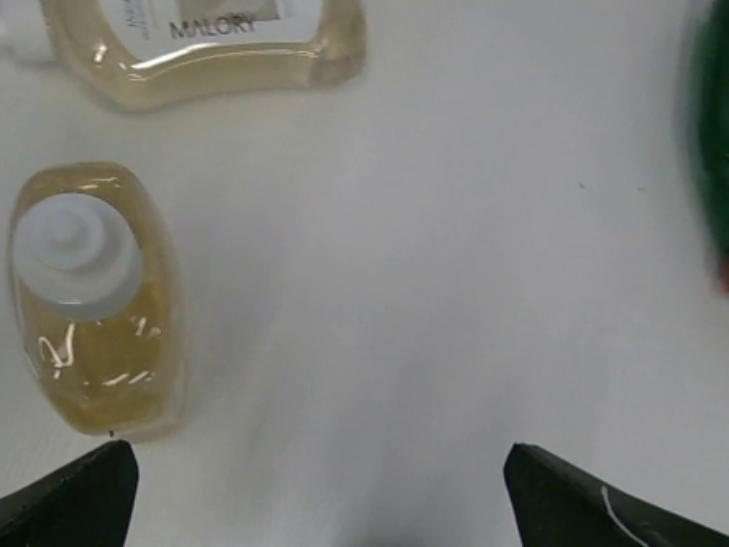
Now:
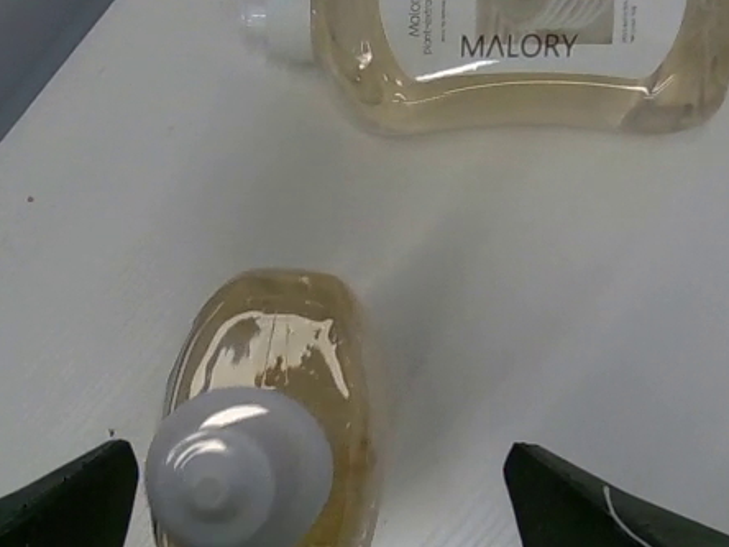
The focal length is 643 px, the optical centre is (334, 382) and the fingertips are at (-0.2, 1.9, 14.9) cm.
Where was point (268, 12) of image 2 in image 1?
[6, 22]
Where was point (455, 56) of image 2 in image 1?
[169, 39]
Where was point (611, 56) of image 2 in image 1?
[282, 28]
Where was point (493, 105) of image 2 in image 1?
[206, 77]
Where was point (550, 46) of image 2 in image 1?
[237, 25]
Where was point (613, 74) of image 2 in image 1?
[287, 41]
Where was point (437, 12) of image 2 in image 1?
[147, 7]
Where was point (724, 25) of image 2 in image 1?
out of view
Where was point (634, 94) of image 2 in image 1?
[306, 55]
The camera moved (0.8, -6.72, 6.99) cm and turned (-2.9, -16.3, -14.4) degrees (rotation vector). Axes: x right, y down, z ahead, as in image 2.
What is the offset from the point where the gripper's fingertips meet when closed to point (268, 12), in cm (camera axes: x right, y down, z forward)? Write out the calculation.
Same point in image 1: (6, 22)
Lens distortion: small
With the camera's turn undone = (6, 22) rotated by (2.9, 16.3, 14.4) degrees = (299, -37)
Shift in y = -37 - 12 = -49 px
Pixels from centre = -37 - 382 = -419 px
Depth = (focal length · move down - pixels from centre · move ahead) / shift = (643 · (-6.72) - (-419) · 6.99) / (-49) = (-4320.96 - (-2928.81)) / (-49) = -1392.15 / (-49) = 28.4 cm
Right of the camera ≈ -2.9 cm
Down from the camera ≈ -16.5 cm
From the fingertips = (right, down, depth) - fingertips = (-2.9, -16.5, 28.4) - (-0.2, 1.9, 14.9) = (-2.7, -18.4, 13.5) cm
If I closed now, would that point be between the fingertips? no
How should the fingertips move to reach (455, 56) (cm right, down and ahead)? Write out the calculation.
Same point in image 1: (169, 39)
Lens distortion: small
With the camera's turn undone = (169, 39) rotated by (2.9, 16.3, 14.4) degrees = (447, -7)
Shift in y = -7 - 56 = -63 px
Pixels from centre = -7 - 382 = -389 px
Depth = (focal length · move down - pixels from centre · move ahead) / shift = (643 · (-6.72) - (-389) · 6.99) / (-63) = (-4320.96 - (-2719.11)) / (-63) = -1601.85 / (-63) = 25.4 cm
Right of the camera ≈ 4.9 cm
Down from the camera ≈ -13.0 cm
From the fingertips = (right, down, depth) - fingertips = (4.9, -13.0, 25.4) - (-0.2, 1.9, 14.9) = (5.1, -14.9, 10.5) cm
If I closed now, would that point be between the fingertips? no
